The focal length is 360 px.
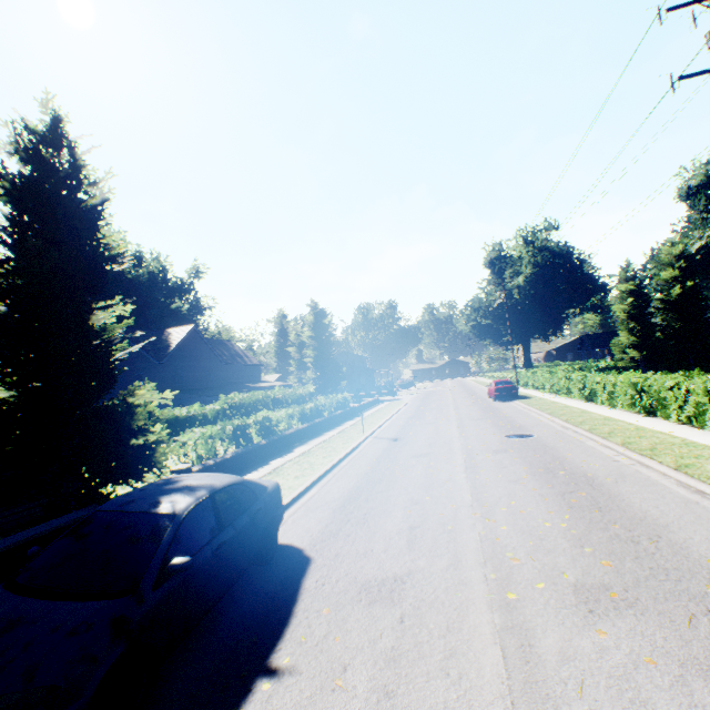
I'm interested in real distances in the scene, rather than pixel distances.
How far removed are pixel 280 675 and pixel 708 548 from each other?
6007 millimetres

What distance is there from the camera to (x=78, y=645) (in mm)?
3025

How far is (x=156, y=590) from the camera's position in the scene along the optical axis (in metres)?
3.71

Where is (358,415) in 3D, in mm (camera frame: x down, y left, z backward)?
(4838, -311, -28406)

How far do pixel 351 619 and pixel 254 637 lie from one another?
1.17 m

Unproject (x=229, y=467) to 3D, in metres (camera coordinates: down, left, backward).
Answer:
(3.91, 4.37, -12.32)

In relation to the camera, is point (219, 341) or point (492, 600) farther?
point (219, 341)

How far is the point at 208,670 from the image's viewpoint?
3838mm

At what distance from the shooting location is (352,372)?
76.4 metres

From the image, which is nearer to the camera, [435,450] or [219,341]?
[435,450]

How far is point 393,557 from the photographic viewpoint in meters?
5.78

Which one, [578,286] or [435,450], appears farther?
[578,286]

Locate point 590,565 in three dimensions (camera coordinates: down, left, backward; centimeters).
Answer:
(294, -330, -497)

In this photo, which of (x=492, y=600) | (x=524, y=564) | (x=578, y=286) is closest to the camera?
(x=492, y=600)

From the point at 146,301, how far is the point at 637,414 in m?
59.0

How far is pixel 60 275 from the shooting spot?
339 inches

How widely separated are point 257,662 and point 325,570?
72.6 inches

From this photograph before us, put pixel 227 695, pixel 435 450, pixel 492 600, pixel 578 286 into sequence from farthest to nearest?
pixel 578 286 → pixel 435 450 → pixel 492 600 → pixel 227 695

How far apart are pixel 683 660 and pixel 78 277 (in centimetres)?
1242

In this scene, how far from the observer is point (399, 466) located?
37.7 ft

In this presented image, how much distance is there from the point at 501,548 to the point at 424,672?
274 cm

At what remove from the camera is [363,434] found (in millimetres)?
18375

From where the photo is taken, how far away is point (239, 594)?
5238mm
